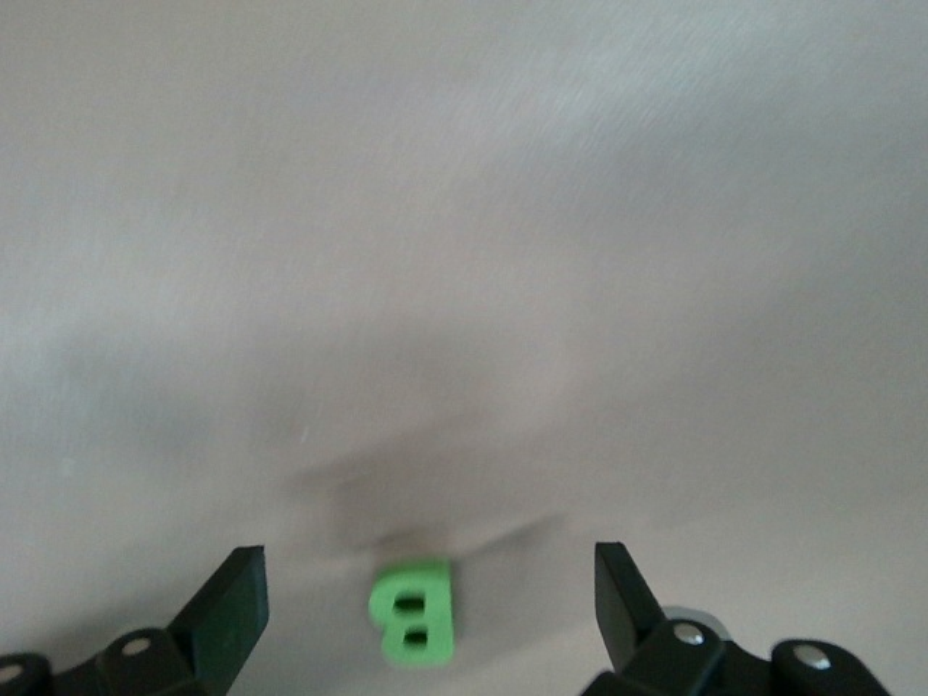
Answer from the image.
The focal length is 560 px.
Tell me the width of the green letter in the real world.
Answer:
1.0 in
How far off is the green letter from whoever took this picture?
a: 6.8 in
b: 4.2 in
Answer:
a
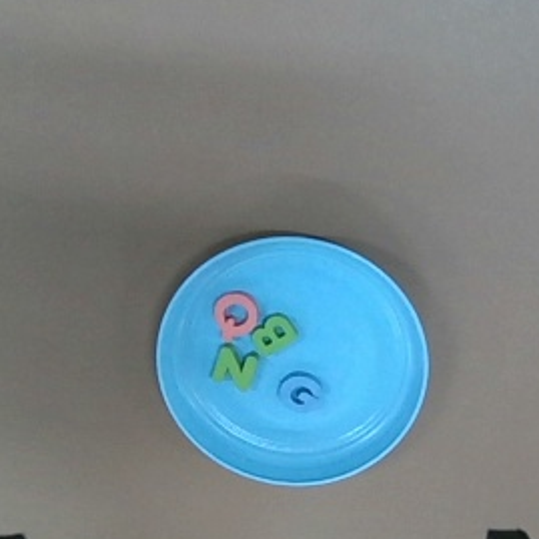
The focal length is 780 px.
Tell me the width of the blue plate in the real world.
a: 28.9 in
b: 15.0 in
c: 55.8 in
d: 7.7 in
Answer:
d
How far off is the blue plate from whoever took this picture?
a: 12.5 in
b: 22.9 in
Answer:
b
